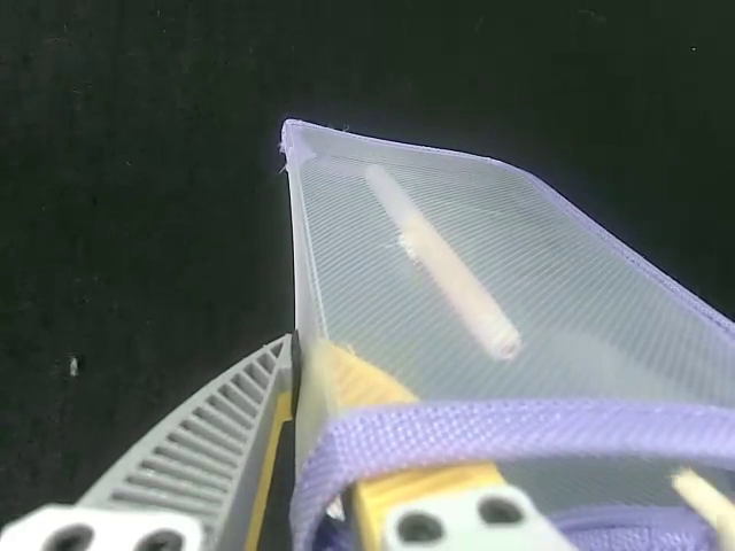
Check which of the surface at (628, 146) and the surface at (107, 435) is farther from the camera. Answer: Farther: the surface at (628, 146)
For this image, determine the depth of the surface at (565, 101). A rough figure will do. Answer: 290 mm from the camera.
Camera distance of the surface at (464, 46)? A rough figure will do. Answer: Depth: 287 mm.
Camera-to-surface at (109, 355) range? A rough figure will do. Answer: It's 253 mm away.
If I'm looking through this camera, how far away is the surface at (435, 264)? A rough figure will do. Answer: Looks like 236 mm.
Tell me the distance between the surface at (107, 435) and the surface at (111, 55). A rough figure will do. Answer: Roughly 188 mm.
